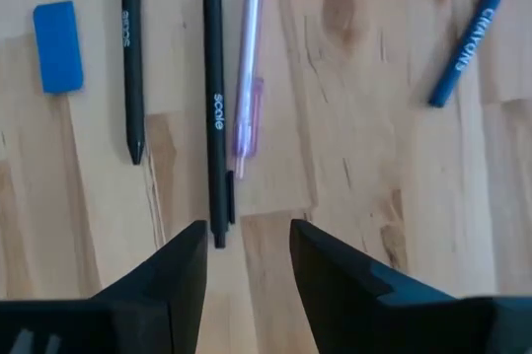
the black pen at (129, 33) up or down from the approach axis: up
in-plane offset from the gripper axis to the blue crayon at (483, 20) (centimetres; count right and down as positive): [12.1, -7.4]
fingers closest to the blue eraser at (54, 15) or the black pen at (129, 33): black pen
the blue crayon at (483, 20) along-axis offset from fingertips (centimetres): 8.2
